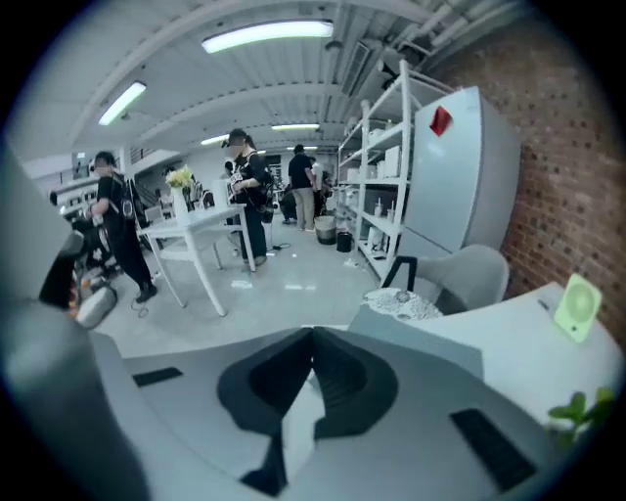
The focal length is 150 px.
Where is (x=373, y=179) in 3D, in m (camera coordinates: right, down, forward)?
(0.677, -0.830, 1.526)

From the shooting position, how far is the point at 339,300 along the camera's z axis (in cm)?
128.6

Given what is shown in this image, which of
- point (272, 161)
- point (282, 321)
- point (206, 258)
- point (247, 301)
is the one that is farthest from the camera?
point (272, 161)

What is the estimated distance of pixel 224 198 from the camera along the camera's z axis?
3.976 feet

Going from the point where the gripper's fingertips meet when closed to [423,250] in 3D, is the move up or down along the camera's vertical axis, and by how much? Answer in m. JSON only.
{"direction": "up", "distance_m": 0.061}

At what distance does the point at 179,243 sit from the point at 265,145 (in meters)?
5.833

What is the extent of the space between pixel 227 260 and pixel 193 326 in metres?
1.138

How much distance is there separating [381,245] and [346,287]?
72.2 centimetres

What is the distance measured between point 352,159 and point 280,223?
223.6cm

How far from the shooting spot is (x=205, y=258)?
6.566ft

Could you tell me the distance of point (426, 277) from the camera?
26.63 inches

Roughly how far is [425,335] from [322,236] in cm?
220.5

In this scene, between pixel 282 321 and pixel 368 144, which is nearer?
pixel 282 321

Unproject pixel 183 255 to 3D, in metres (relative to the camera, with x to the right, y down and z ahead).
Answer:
(-0.952, 0.027, 0.877)

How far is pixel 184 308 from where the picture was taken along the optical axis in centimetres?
111.1

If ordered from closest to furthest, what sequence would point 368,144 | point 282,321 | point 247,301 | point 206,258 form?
point 282,321, point 247,301, point 368,144, point 206,258

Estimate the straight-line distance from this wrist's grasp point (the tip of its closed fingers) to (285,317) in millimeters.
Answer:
1146

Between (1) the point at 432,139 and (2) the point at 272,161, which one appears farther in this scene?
(2) the point at 272,161

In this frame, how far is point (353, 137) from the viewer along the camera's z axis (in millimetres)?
2239

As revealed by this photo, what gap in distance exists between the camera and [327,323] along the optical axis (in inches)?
42.20

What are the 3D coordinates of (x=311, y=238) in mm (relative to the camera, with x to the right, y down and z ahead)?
(-42, -258, 2727)

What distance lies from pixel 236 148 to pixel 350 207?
1856 millimetres

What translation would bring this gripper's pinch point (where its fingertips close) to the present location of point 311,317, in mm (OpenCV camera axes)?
(-11, 470, 1021)

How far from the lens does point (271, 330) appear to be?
3.317 feet

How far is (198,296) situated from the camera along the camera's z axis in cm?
128.5

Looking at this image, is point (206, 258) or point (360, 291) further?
point (206, 258)

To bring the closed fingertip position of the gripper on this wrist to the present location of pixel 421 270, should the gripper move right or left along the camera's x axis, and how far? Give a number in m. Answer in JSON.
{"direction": "right", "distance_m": 0.582}
